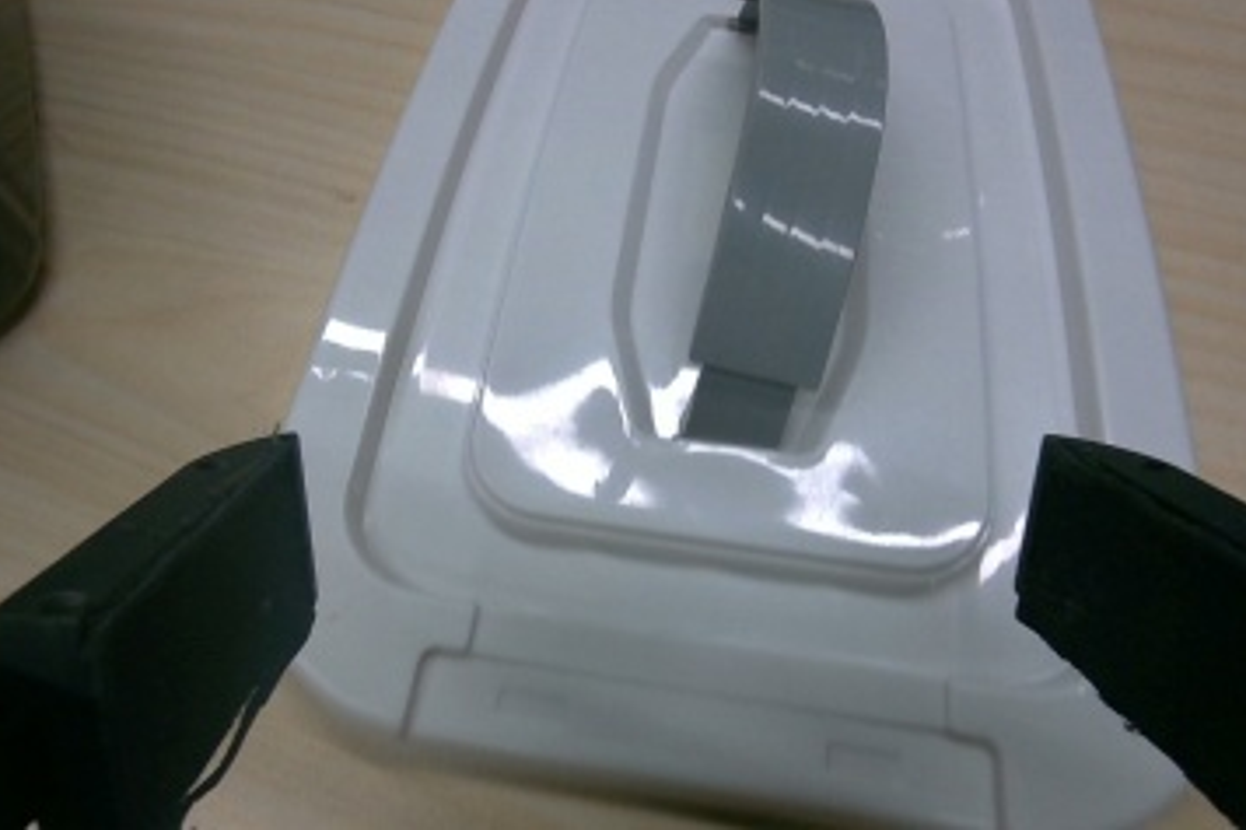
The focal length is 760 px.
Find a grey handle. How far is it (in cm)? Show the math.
Pixel: (789, 215)
Edge pixels: (725, 208), (862, 234)
Size in the image = √((862 - 725)² + (234 - 208)²) = 139 px
Actual size ≈ 2.4 cm
Distance = focal length · actual size / size in the image = 760 · 2.4 / 139 = 13.1 cm
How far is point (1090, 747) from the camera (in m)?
0.117
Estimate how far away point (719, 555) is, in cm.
13.5
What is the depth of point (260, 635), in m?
0.074
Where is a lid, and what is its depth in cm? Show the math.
Pixel: (733, 499)
Edge pixels: (292, 409), (1184, 409)
Size in the image = 1184 - 292 = 892 px
Actual size ≈ 17.4 cm
Distance = focal length · actual size / size in the image = 760 · 17.4 / 892 = 14.8 cm
